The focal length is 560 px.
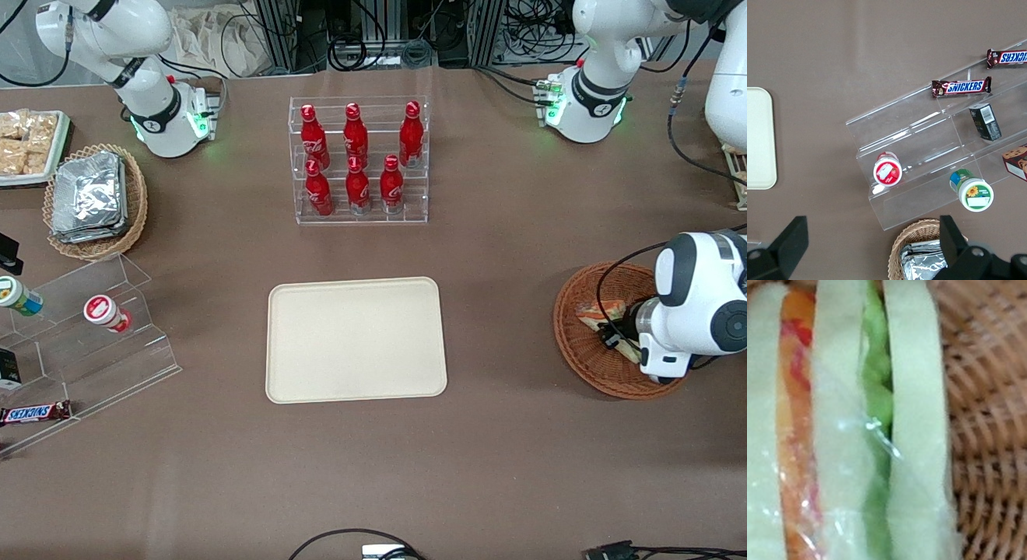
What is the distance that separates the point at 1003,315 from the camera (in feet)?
0.547

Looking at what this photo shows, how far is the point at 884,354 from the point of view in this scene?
134 mm

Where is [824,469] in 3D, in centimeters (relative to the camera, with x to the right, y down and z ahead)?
(-1.4, 1.1, 12.3)

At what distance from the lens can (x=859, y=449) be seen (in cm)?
12.4

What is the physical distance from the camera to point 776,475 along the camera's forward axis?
0.125 meters

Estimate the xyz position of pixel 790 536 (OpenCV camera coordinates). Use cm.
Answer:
(-2.1, 2.5, 12.1)

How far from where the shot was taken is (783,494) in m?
0.123

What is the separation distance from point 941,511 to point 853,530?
0.020 metres

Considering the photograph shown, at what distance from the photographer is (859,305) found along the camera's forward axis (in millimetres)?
138

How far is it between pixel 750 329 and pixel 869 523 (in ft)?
0.186

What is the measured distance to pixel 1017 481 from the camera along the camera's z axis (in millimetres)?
181

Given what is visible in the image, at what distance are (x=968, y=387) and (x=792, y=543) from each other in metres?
0.080

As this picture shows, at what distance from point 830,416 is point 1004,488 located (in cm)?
8.0

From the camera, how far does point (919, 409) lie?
12.9 cm

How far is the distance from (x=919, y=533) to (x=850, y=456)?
23 mm

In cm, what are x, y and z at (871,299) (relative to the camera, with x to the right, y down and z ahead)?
(-0.4, -2.9, 13.9)

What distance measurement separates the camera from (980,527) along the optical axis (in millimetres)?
189
